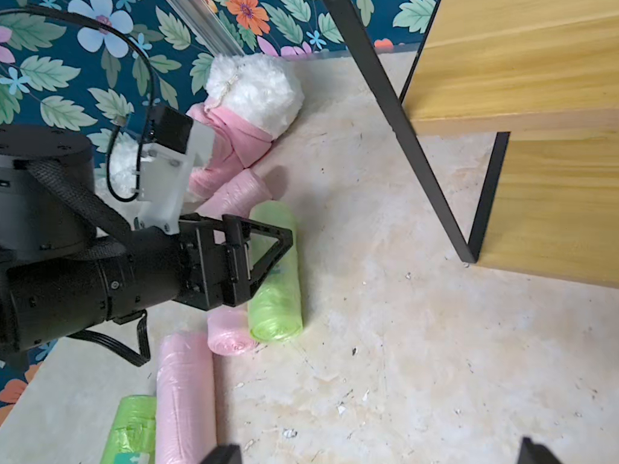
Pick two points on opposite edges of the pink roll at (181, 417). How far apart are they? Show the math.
Real size ≈ 5.1 cm
Edge pixels: (156, 417), (215, 418)
Apparent size = √((215 − 156)² + (418 − 417)²) = 59 px
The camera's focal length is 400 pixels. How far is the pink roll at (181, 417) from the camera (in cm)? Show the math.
Distance from the camera = focal length × real size / apparent size = 400 × 5.1 / 59 = 34.6 cm
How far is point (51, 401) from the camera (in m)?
0.526
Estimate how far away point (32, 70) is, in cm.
57.2
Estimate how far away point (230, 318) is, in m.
0.392
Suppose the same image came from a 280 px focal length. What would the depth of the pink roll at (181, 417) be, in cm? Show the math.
Distance from the camera = focal length × real size / apparent size = 280 × 5.1 / 59 = 24.2 cm
